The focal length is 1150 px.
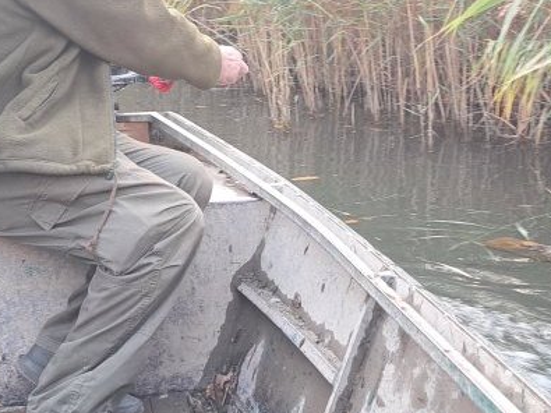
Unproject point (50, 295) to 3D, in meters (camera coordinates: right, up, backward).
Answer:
(-0.64, -0.25, -3.30)

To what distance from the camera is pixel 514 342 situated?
4.51m

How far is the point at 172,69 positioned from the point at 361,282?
28.8 inches

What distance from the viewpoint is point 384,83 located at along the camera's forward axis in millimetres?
7745

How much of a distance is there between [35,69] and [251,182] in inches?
37.3

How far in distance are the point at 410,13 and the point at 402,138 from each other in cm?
110

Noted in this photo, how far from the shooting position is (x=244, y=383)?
10.9ft

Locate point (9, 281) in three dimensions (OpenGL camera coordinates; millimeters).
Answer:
(-752, -210, -3258)

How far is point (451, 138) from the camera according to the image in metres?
7.52

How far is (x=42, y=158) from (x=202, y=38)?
1.80 ft

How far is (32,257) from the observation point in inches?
128

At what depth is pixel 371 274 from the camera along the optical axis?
2706mm

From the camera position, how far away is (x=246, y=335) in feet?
11.2

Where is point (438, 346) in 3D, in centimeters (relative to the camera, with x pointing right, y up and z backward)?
(32, -27, -225)

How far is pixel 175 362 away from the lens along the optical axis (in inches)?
136

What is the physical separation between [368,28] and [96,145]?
15.7 feet

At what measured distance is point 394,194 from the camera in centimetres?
664

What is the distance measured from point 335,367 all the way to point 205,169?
87cm
